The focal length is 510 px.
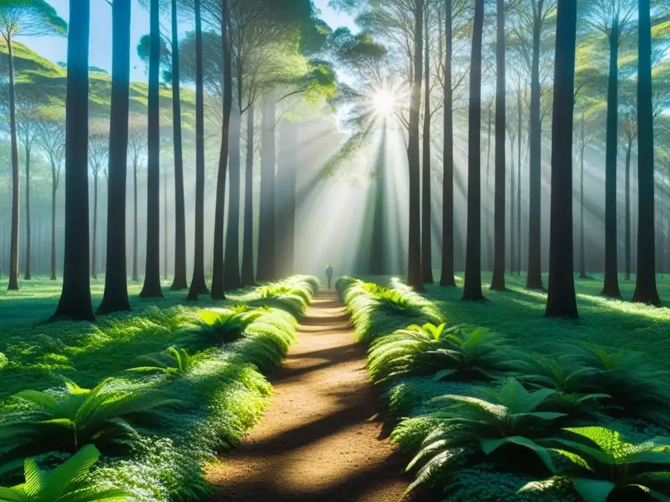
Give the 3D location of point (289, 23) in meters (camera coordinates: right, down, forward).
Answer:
(-1.67, -8.36, 18.67)

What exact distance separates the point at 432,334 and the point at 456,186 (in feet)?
185

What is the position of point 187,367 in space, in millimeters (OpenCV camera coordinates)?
(-1782, 1411, 6133)

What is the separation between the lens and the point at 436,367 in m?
6.15

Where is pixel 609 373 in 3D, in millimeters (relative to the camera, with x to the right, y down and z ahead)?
(2636, 1178, 4875)

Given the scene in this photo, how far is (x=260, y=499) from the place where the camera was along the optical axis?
364cm

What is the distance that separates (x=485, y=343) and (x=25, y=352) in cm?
603

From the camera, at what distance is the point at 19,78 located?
25.9 metres

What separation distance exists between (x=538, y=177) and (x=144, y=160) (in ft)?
105

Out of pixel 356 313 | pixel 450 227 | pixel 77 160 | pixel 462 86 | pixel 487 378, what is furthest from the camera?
pixel 462 86

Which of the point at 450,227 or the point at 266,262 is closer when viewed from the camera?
the point at 450,227

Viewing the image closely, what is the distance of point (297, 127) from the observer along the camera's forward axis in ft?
114

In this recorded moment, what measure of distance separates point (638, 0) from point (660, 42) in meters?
12.0

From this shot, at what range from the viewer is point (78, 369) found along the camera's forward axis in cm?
654

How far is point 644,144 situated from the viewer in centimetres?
1393

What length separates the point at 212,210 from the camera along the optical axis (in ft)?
204

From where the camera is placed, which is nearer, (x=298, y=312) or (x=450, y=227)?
(x=298, y=312)

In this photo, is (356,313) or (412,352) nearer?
(412,352)

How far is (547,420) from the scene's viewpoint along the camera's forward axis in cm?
389

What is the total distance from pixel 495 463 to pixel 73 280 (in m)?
9.29

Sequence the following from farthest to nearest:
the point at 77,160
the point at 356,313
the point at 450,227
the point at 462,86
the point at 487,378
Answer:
the point at 462,86
the point at 450,227
the point at 356,313
the point at 77,160
the point at 487,378

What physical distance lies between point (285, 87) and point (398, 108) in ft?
16.1

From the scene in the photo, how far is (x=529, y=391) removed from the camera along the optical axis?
5.00 meters
